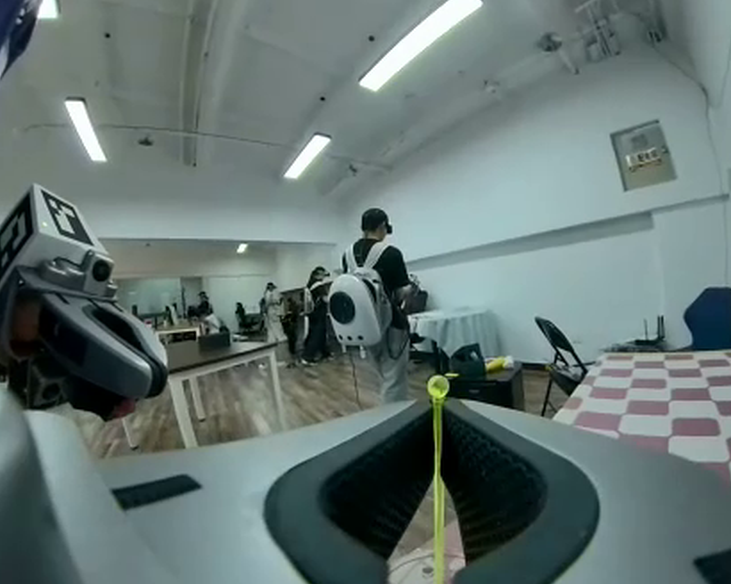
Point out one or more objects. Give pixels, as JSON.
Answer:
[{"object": "thin yellow-green star stick", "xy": [437, 501]}]

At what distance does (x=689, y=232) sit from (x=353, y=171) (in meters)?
4.338

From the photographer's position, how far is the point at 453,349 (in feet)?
8.154

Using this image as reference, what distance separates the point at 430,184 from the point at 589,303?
2.473 meters

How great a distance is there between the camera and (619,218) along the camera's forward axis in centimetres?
160.5

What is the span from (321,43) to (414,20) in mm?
921

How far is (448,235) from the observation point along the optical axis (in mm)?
3237

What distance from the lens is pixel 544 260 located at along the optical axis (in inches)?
90.09

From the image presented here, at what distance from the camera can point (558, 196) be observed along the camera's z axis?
2006 millimetres

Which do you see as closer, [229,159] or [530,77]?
[530,77]

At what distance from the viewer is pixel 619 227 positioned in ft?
5.324

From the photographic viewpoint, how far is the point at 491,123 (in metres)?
2.483

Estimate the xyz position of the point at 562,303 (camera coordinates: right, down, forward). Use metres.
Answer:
(1.900, 0.150, 2.175)

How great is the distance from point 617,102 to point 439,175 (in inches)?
88.07

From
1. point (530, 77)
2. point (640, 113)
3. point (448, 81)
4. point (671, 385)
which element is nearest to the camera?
point (671, 385)

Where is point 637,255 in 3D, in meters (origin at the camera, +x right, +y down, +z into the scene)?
(2.252, -0.273, 1.516)

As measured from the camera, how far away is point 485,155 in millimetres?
2607

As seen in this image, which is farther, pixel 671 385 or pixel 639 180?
pixel 639 180
